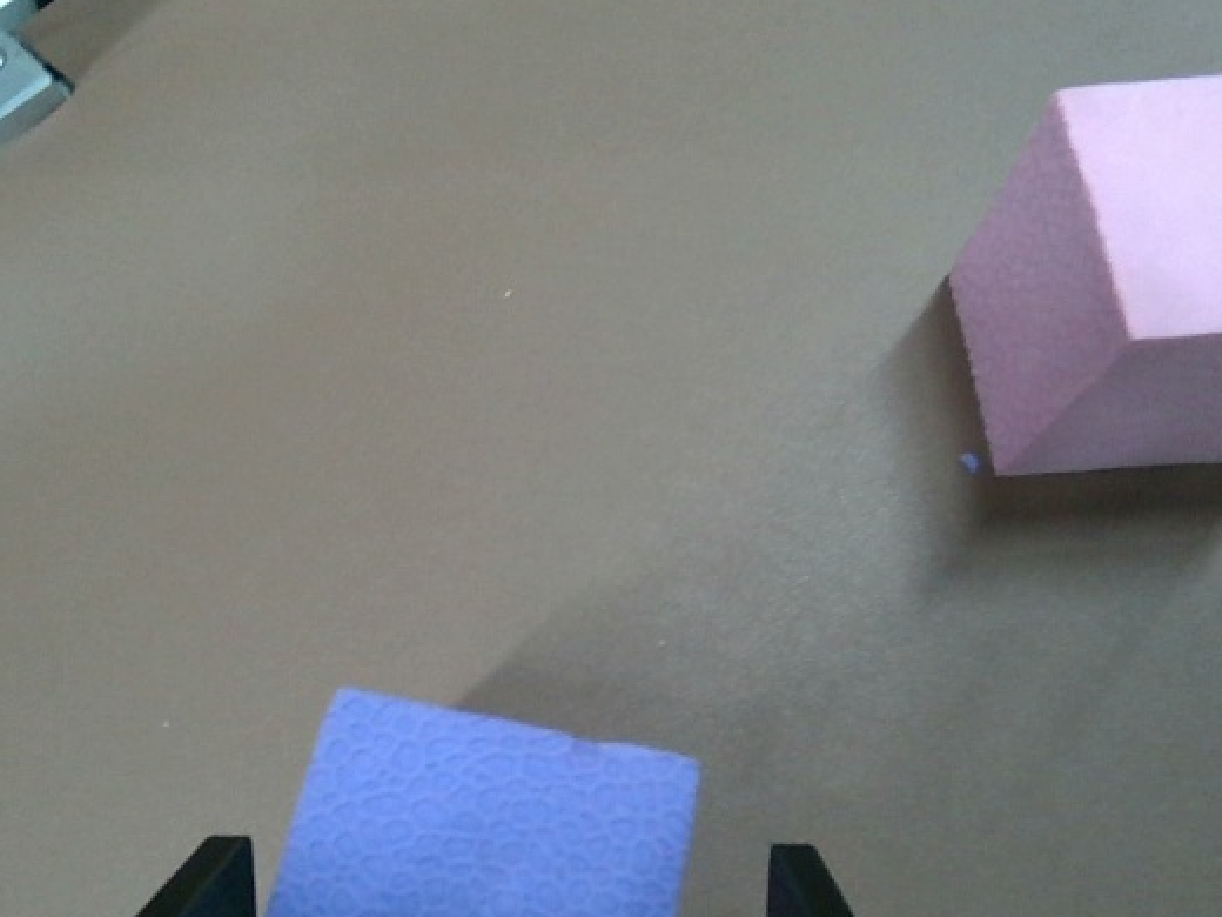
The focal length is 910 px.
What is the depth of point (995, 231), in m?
0.208
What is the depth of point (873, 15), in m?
0.268
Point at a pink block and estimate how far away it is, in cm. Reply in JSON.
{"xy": [1133, 280], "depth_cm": 16.5}
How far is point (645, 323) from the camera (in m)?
0.235
